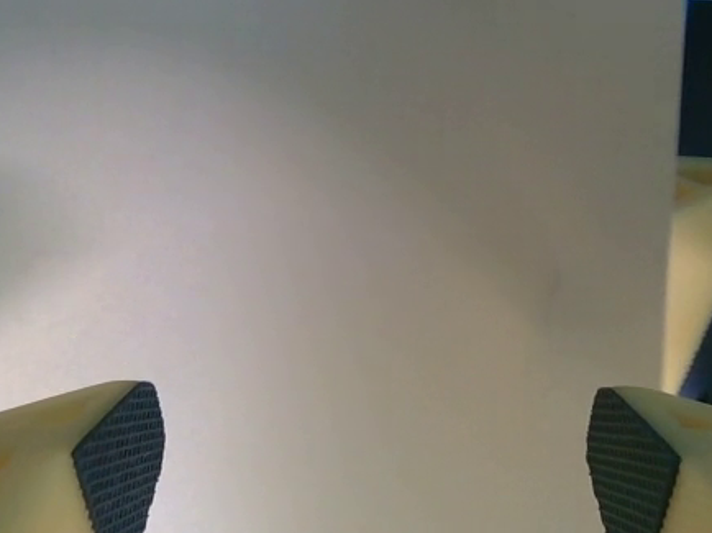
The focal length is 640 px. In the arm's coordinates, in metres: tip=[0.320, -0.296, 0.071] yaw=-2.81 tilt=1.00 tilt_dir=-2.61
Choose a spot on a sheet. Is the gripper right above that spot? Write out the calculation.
Sheet: at (301, 115)
Where the gripper would land: (136, 310)
Gap right in the picture ≈ 0.045 m
Gap up in the picture ≈ 0.031 m
Picture right, in the arm's axes = (cos(yaw), sin(yaw)) = (cos(-2.81), sin(-2.81)) = (-0.946, -0.326)
Picture up, in the arm's axes = (-sin(yaw), cos(yaw)) = (0.326, -0.946)
Move = gap right * picture right + gap up * picture up = 0.045 * (-0.946, -0.326) + 0.031 * (0.326, -0.946) = (-0.032, -0.044) m
New position = tip + move = (0.320, -0.296) + (-0.032, -0.044) = (0.288, -0.340) m
Length of the move = sqrt((-0.032)^2 + (-0.044)^2) = 0.054 m
Lined up (within 0.02 m)? 0.054 >= 0.02, so no
